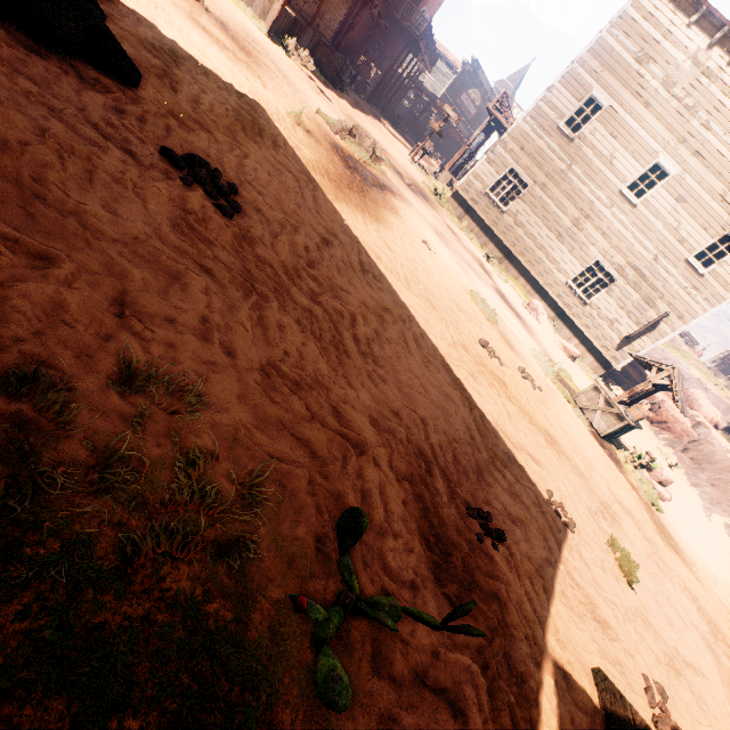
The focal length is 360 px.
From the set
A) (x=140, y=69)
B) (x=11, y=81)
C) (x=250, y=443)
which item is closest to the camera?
(x=250, y=443)

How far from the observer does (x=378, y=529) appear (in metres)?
2.15

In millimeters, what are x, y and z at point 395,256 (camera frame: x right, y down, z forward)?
(553, -1992, 6676)

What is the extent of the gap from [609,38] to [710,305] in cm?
1182

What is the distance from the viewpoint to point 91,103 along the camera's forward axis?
3051 millimetres

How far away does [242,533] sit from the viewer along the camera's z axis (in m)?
1.55

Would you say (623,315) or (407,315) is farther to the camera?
(623,315)

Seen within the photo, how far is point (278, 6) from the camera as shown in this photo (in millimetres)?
12461

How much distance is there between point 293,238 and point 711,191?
1881 centimetres

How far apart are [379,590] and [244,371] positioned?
1.39m

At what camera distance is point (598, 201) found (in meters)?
16.4

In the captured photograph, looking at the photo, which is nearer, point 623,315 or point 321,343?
point 321,343

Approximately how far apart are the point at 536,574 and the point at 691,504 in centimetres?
1455

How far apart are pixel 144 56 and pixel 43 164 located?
12.8 feet

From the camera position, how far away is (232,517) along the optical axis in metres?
1.56

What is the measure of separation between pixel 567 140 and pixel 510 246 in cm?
491

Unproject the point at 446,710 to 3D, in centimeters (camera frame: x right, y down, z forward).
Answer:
(39, 164, 174)

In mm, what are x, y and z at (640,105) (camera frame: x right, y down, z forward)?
(11350, -10692, 15039)

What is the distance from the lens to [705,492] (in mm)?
14750

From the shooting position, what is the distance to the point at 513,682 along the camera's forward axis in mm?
2213

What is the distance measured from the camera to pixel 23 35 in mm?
3125

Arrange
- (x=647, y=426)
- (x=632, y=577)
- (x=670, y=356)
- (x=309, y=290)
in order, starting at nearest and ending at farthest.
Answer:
1. (x=309, y=290)
2. (x=632, y=577)
3. (x=647, y=426)
4. (x=670, y=356)

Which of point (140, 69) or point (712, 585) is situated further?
point (712, 585)
